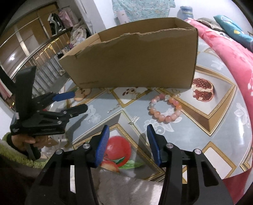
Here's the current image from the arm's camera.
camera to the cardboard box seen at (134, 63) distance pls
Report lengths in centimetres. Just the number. 15
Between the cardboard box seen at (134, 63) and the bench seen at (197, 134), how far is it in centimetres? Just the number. 15
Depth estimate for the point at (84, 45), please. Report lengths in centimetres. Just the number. 25
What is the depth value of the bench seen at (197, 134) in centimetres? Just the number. 11
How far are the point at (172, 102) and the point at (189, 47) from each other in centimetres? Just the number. 9
